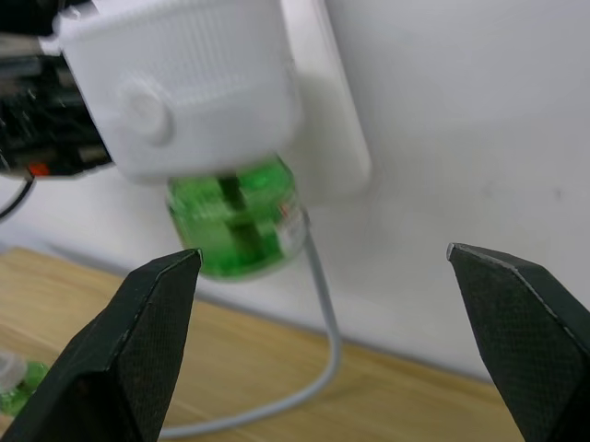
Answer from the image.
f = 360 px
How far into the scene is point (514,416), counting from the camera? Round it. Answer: 3 inches
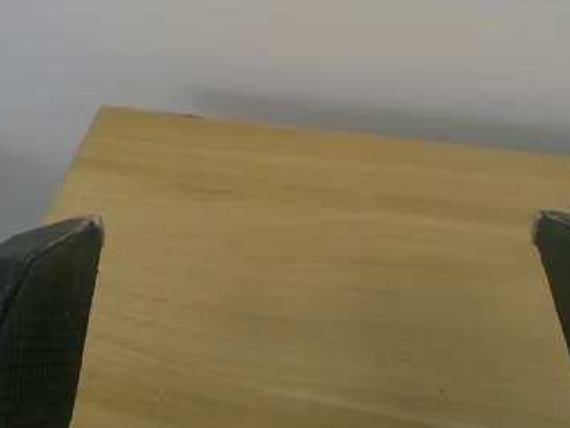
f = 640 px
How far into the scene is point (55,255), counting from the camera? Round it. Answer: 3 inches
